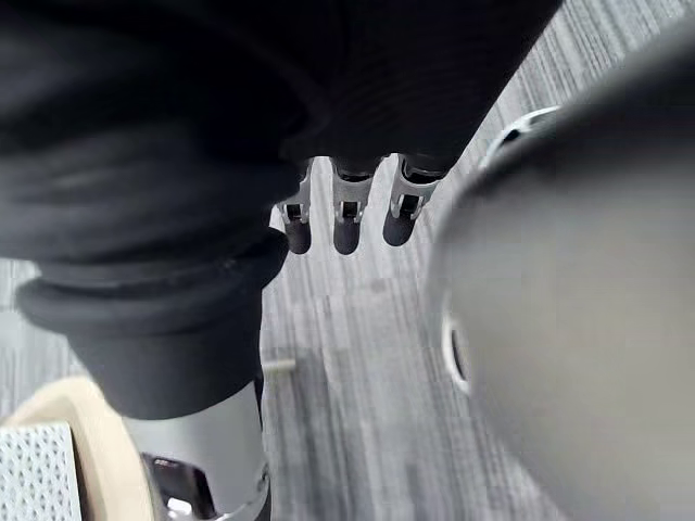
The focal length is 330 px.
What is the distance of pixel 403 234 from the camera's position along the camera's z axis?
182 millimetres

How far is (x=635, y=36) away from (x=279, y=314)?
80.5 centimetres

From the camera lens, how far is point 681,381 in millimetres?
143

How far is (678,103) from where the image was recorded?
0.12 meters

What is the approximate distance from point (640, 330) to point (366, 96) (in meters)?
0.17

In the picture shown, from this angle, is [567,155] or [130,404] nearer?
[130,404]

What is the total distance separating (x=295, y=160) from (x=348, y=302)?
2.045ft

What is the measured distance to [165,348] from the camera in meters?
0.06

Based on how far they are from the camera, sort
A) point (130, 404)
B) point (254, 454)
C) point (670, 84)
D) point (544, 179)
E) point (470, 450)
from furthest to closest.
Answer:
point (470, 450) → point (544, 179) → point (670, 84) → point (254, 454) → point (130, 404)

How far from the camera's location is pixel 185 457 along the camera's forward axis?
7.5cm

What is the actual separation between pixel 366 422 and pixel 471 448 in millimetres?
192

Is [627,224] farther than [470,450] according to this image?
No

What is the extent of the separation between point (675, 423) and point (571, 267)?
0.274ft

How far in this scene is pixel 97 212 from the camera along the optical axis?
0.142 ft

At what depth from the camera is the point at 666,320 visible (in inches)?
5.66

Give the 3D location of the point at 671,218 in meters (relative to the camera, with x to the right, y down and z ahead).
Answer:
(0.136, -0.023, 0.132)

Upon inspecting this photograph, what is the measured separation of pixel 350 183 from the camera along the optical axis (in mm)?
134

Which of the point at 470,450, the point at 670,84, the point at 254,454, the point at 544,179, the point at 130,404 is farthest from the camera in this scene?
the point at 470,450

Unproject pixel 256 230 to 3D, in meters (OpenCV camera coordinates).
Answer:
(-0.015, -0.008, 0.062)

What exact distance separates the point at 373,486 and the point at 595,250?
62.5 cm

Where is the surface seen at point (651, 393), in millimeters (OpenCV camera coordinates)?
(146, 55, 151)

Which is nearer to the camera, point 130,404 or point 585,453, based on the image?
point 130,404

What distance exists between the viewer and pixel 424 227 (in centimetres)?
62.1
